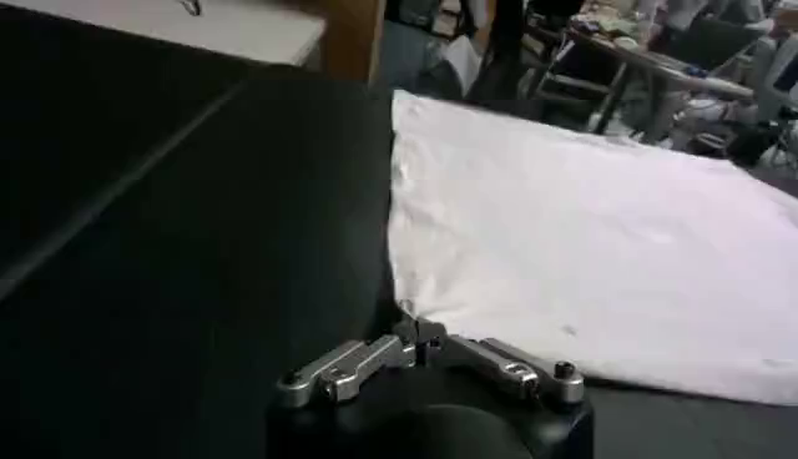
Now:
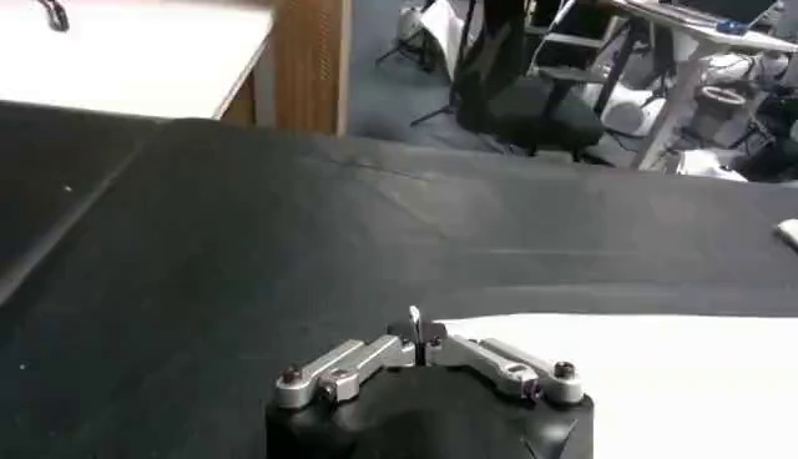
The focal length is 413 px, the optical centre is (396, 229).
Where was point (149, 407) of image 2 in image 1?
[282, 145]
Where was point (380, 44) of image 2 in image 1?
[406, 71]
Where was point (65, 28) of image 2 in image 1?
[199, 14]
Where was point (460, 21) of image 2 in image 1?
[479, 59]
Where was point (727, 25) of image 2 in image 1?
[692, 69]
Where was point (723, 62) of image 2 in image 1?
[700, 104]
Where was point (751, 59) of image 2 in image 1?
[725, 104]
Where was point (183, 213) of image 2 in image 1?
[286, 98]
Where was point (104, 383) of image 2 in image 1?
[263, 137]
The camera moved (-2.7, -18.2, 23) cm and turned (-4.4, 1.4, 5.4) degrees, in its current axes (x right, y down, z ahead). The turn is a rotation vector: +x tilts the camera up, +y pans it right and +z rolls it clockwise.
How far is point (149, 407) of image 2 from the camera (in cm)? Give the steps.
In image 1: (282, 145)
Lens distortion: small
With the camera's turn undone = (282, 145) rotated by (4.4, -1.4, -5.4) degrees = (260, 123)
Parallax in y = 123 - 407 = -284 px
Pixels from centre = 123 - 229 = -106 px
Depth = (focal length * move down - pixels from centre * move ahead) / parallax = (413 * (-18.2) - (-106) * 23) / (-284) = (-7516.6 - (-2438)) / (-284) = -5078.6 / (-284) = 17.9 cm
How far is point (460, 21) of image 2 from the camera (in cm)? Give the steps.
In image 1: (479, 59)
Lens distortion: small
With the camera's turn undone = (479, 59) rotated by (4.4, -1.4, -5.4) degrees = (453, 15)
Parallax in x = 453 - 460 = -7 px, too small to triangulate
Depth by eye: about 301.5 cm
